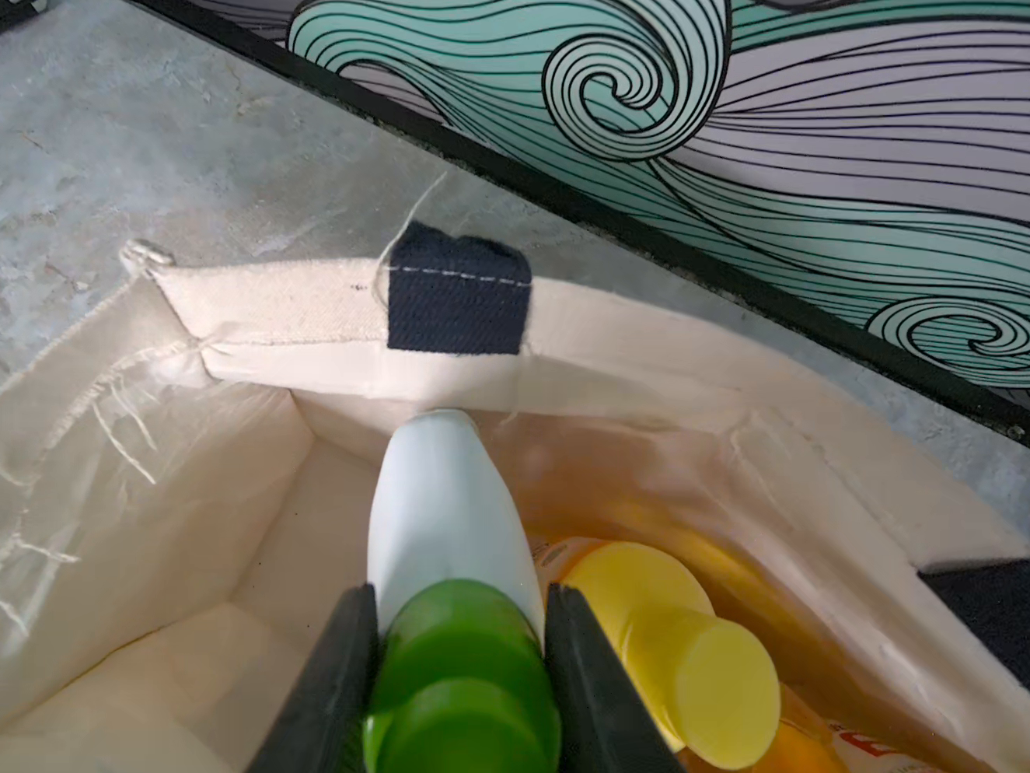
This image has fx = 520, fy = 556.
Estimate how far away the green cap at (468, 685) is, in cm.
6.8
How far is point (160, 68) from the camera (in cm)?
42.5
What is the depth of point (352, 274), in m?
0.14
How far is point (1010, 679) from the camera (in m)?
0.14
